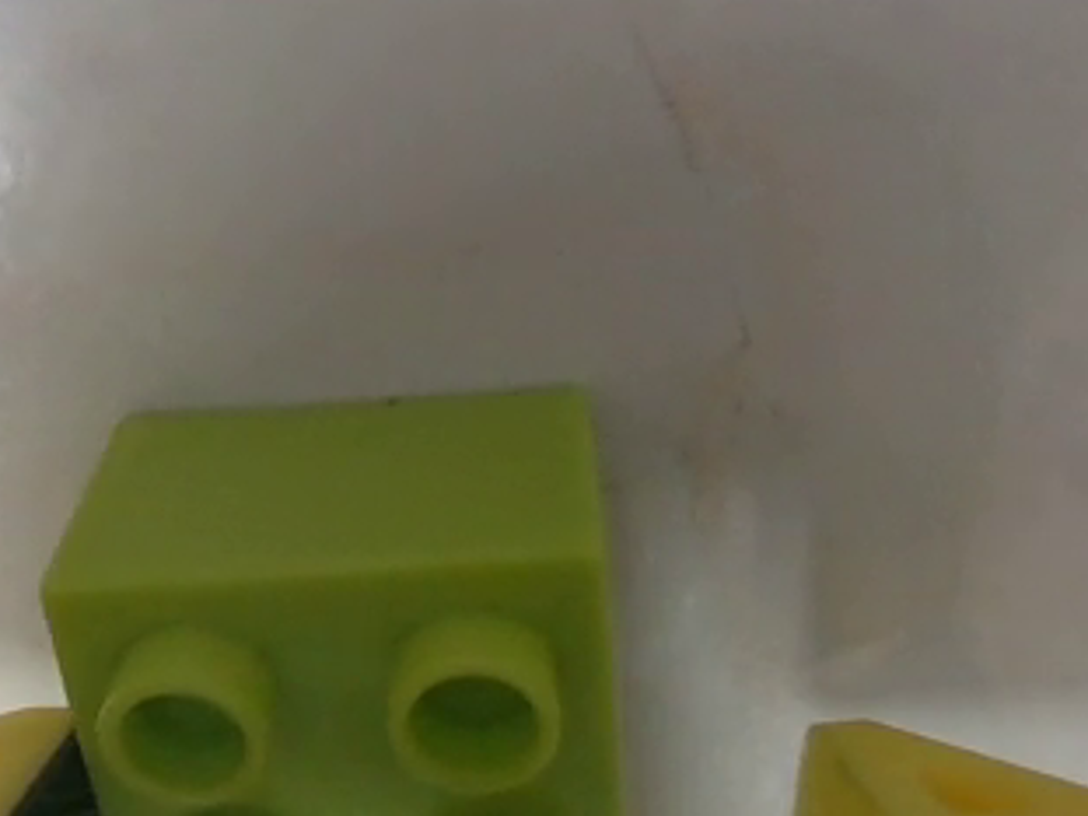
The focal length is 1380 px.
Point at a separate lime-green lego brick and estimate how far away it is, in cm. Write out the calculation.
Position in the image: (330, 614)
Edges: (96, 786), (616, 755)
Span in pixels = sqrt((616 - 96)**2 + (786 - 755)**2) = 521 px
True span ~ 3.0 cm
Depth = focal length * true span / span in pixels = 1380 * 3.0 / 521 = 7.9 cm
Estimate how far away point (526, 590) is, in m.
0.07
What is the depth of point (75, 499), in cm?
9.7
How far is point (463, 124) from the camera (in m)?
0.08
